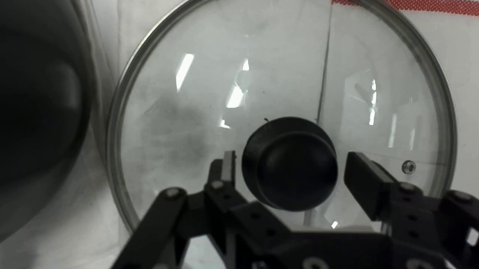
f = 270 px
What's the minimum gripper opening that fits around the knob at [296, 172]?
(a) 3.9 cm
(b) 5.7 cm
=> b
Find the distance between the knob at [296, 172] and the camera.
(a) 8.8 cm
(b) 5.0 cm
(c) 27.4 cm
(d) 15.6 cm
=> d
